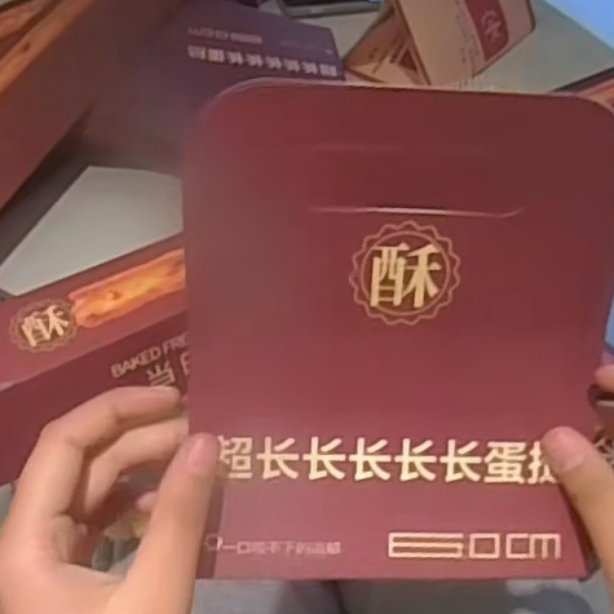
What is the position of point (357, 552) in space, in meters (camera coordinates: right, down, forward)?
(0.018, 0.088, 0.282)

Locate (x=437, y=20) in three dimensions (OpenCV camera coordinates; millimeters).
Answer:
(117, -258, 701)

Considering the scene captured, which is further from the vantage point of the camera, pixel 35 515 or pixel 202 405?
pixel 202 405

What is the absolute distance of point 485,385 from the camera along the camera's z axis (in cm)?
27.6

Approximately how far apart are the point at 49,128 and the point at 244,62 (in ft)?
0.601

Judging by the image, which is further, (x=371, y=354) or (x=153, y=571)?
(x=371, y=354)

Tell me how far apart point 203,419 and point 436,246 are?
0.330 feet

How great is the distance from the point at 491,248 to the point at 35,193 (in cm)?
41.5

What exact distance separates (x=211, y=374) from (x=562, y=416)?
0.126 metres

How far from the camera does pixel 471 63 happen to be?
733 mm

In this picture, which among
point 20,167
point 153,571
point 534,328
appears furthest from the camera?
point 20,167

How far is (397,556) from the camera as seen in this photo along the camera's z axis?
0.923ft

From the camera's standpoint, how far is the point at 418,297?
266mm

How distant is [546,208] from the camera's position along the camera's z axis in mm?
252

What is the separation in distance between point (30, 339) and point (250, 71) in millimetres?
345

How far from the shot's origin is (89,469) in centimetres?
27.2

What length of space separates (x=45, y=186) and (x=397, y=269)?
397 mm

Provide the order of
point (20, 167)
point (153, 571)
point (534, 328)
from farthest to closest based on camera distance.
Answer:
1. point (20, 167)
2. point (534, 328)
3. point (153, 571)

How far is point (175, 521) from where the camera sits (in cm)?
25.1

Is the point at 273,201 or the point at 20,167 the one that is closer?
the point at 273,201

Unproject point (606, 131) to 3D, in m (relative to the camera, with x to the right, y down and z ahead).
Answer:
(0.093, -0.055, 0.239)

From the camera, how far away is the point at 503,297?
26.6cm

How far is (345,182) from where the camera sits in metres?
0.249
